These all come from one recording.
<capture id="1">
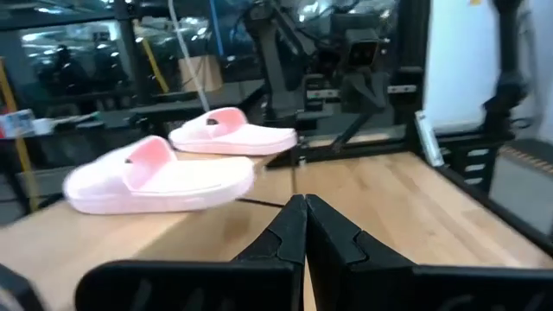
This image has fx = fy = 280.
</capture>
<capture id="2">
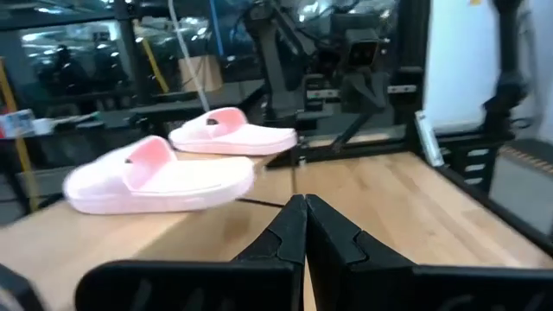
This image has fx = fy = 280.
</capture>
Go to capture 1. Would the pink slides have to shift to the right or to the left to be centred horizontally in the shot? right
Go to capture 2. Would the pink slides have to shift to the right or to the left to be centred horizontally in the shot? right
